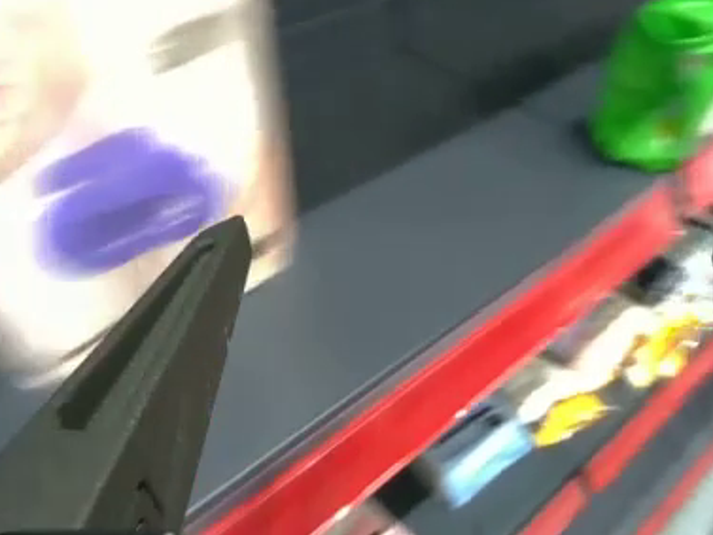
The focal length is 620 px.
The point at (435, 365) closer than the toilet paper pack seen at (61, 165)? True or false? false
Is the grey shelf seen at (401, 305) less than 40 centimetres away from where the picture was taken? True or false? true
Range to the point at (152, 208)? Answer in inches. 11.9
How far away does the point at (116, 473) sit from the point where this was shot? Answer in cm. 8.2
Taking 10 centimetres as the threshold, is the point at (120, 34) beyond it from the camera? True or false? true
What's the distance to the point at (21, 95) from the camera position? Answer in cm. 25.5
